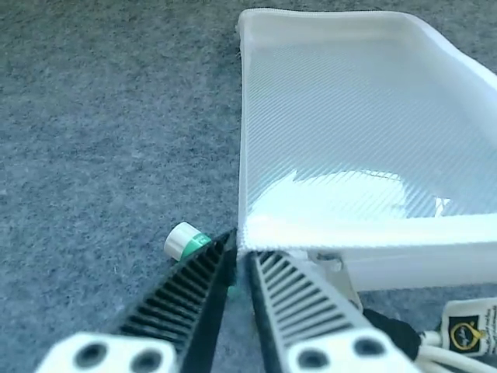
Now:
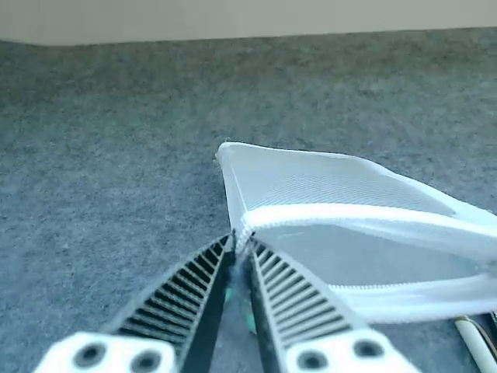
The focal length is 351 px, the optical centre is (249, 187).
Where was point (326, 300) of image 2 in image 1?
on the gripper
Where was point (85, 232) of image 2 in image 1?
[28, 175]
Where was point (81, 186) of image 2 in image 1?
[24, 115]
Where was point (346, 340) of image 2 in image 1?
on the gripper
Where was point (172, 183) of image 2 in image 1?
[142, 109]
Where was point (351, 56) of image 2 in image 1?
out of view
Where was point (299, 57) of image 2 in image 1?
out of view
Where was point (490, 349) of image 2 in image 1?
out of view
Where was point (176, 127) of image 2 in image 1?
[147, 35]
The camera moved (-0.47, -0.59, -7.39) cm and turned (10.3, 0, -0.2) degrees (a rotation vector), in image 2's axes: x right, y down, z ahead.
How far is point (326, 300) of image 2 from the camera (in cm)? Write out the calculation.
In image 1: it moves with the camera, so can't triangulate
Depth by eye: about 8.9 cm
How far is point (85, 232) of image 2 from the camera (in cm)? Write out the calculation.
In image 1: (28, 175)
Lens distortion: small
With the camera's turn undone = (28, 175) rotated by (-10.3, 0, 0.2) degrees = (26, 238)
Shift in x = 26 - 85 = -59 px
Pixels from centre = 26 - 249 = -223 px
Depth = (focal length * move right - pixels from centre * move ahead) / shift = (351 * (-0.47) - (-223) * (-7.39)) / (-59) = (-164.97 - 1647.97) / (-59) = -1812.94 / (-59) = 30.7 cm
